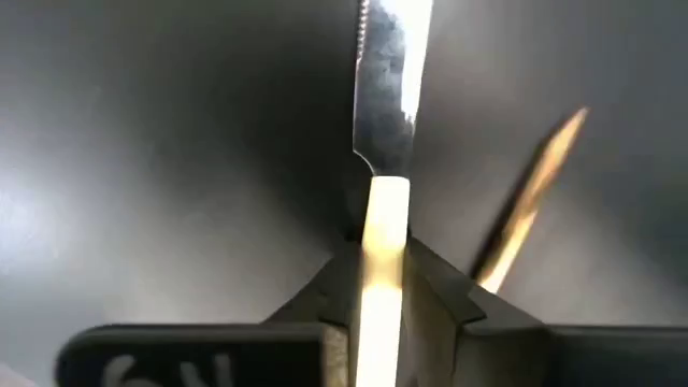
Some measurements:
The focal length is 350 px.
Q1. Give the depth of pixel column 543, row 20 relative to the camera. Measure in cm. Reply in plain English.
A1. The range from the camera to pixel column 543, row 20 is 9 centimeters.

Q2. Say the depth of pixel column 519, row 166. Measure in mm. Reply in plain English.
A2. Measured from the camera, pixel column 519, row 166 is 101 millimeters away.

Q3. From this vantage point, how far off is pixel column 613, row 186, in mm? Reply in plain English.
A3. From where the picture was taken, pixel column 613, row 186 is about 107 millimeters away.

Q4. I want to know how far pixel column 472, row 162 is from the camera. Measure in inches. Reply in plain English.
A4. Pixel column 472, row 162 is at a depth of 4 inches.

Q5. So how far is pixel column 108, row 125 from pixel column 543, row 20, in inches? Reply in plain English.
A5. distance from pixel column 108, row 125 to pixel column 543, row 20 is roughly 4 inches

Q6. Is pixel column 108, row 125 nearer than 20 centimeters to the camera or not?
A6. yep

